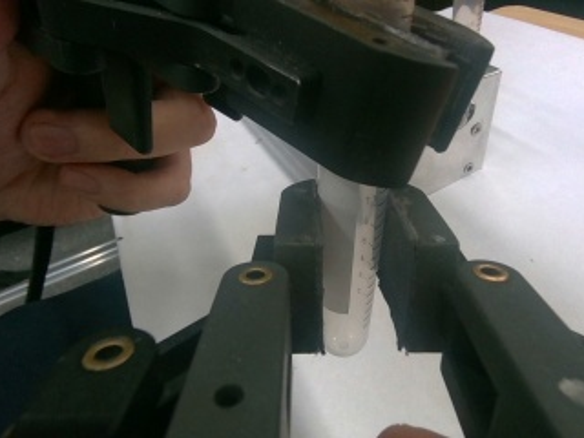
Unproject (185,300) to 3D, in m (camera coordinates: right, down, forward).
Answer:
(-0.062, 0.048, 0.237)

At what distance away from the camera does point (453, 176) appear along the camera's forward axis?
264 millimetres

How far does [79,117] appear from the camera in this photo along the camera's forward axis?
129 mm

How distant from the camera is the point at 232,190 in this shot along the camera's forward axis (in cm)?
30.5

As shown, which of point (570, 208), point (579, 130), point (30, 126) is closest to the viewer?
point (30, 126)

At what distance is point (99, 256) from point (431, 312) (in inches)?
50.48

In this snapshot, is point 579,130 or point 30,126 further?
point 579,130

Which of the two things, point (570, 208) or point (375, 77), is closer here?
point (375, 77)

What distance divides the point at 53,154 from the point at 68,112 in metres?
0.014

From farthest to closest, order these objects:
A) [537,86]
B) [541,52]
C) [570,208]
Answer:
[541,52] > [537,86] > [570,208]

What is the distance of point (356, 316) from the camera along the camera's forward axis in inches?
3.93

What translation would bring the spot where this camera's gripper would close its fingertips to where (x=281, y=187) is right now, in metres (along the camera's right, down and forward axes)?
(-0.024, -0.030, 0.186)

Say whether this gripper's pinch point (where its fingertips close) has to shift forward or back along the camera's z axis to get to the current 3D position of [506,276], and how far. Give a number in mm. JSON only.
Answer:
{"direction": "back", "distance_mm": 41}

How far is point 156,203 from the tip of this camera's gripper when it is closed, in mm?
85

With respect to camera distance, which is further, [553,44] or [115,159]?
[553,44]

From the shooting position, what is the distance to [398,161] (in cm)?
7.0

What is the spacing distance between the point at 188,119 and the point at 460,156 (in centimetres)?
18.6

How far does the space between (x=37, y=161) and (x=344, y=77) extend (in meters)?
0.138

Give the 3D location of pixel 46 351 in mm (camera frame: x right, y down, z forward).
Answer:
(-169, 92, 286)

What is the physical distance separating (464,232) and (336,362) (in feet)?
0.369

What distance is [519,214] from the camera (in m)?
0.238

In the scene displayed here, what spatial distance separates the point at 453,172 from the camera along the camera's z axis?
261mm

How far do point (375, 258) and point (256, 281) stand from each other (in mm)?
34

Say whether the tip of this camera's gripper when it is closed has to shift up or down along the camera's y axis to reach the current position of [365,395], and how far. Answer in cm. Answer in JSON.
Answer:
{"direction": "down", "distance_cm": 7.4}

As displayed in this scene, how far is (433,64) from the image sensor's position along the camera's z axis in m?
0.060

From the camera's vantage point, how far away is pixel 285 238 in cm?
7.6

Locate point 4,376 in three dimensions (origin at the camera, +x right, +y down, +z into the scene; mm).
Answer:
(-187, 104, 273)
